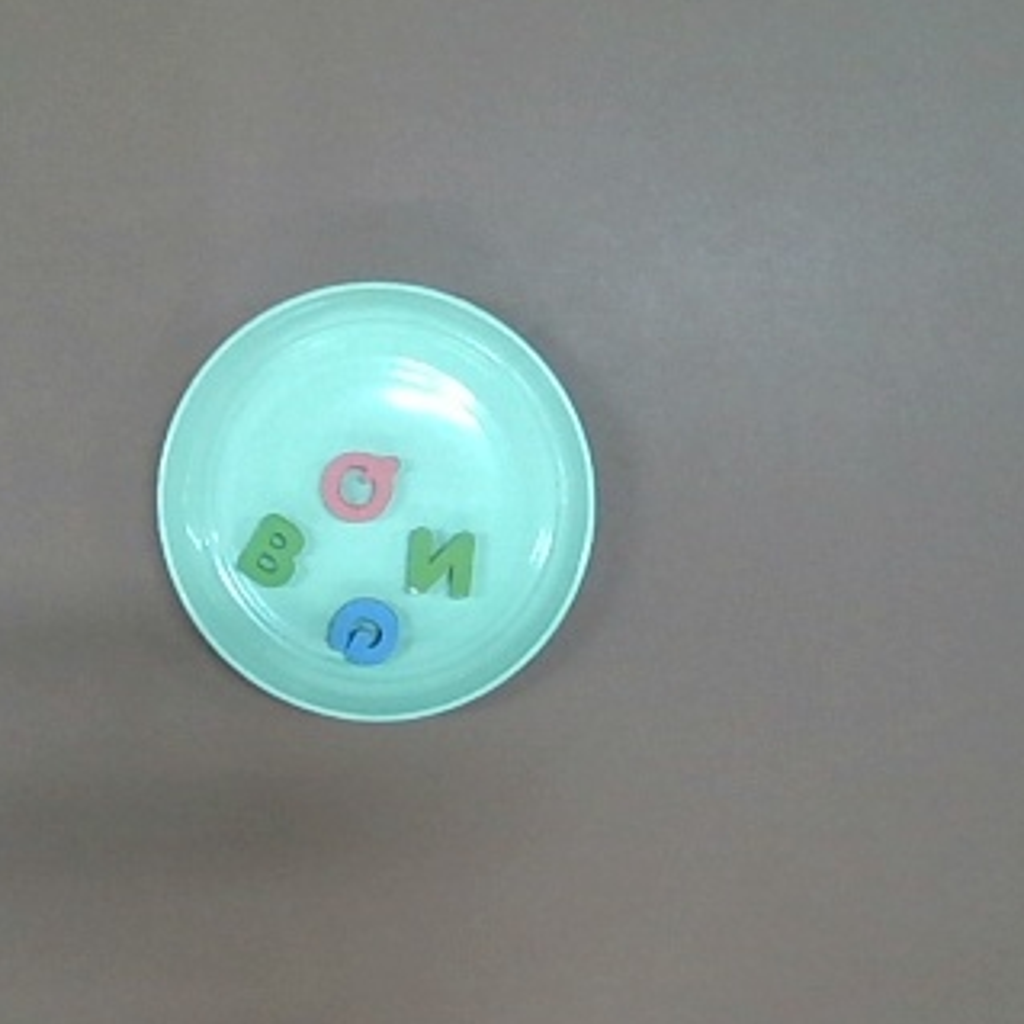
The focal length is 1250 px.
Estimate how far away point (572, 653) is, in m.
0.597
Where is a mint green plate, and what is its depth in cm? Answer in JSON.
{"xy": [377, 476], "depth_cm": 58.0}
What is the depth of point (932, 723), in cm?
59.9
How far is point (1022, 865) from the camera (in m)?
0.611
